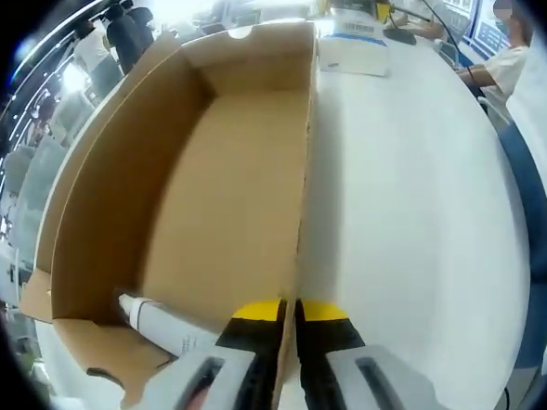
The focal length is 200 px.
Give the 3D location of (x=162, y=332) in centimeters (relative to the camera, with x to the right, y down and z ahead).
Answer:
(-7.6, 8.3, 9.5)

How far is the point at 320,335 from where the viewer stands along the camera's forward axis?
0.068 m

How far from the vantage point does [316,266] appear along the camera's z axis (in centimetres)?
13.1

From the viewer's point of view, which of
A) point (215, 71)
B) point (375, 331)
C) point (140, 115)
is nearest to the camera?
point (375, 331)

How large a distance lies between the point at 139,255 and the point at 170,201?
2.41 inches

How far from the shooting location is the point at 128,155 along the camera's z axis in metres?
0.140

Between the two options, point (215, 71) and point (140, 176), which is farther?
point (215, 71)

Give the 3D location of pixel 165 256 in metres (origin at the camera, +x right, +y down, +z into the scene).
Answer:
(-0.095, 0.044, 0.150)

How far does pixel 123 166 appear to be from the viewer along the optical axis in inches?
5.35

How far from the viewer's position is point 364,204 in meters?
0.143

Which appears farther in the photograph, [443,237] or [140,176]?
[140,176]

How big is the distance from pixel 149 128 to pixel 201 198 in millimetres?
95

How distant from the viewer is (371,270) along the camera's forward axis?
122 mm

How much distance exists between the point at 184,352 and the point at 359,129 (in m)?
0.237

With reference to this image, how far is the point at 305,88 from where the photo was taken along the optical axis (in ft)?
0.663

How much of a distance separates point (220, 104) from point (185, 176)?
0.109 m

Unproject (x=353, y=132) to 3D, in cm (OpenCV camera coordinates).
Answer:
(7.8, -7.3, 17.4)

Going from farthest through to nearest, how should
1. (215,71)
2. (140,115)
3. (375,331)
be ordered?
(215,71)
(140,115)
(375,331)

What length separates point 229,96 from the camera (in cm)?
22.5

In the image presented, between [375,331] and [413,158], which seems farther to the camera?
[413,158]

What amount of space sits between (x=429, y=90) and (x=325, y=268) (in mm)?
312

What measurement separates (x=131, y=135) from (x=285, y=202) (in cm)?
15.7

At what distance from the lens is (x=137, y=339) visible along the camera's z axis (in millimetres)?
95
